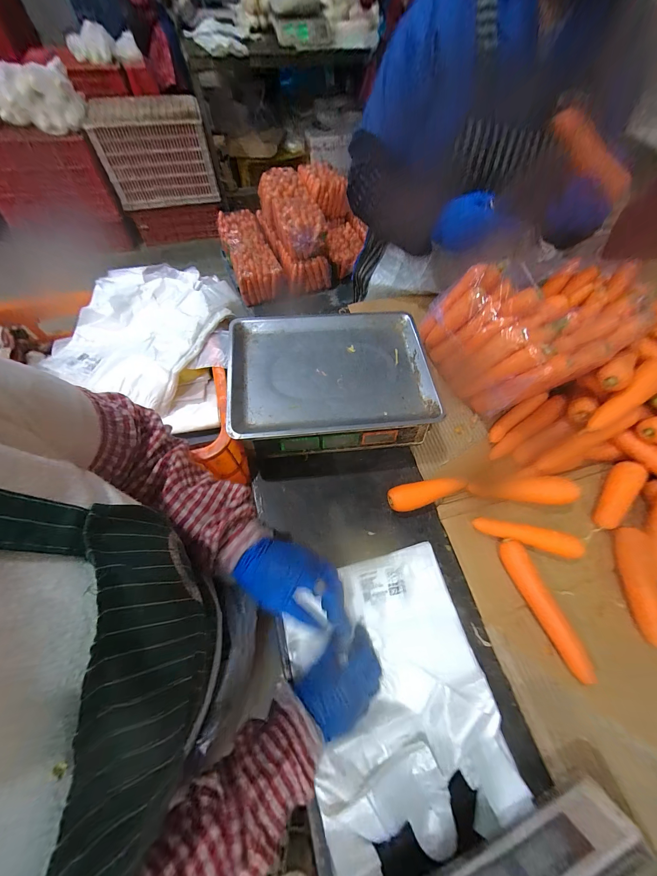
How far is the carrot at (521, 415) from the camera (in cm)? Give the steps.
Endpoints: (489, 442), (546, 393)
Actual span ≈ 14.5 cm
Span in the image = √((546 − 489)² + (442 − 393)²) = 75 px
Focal length ≈ 280 px
Distance = focal length × actual span ÷ span in the image = 280 × 14.5 ÷ 75 = 54.1 cm
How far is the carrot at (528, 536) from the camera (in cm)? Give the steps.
Endpoints: (472, 522), (585, 551)
Actual span ≈ 17.9 cm
Span in the image = √((585 − 472)² + (551 − 522)²) = 117 px
Distance = focal length × actual span ÷ span in the image = 280 × 17.9 ÷ 117 = 42.8 cm
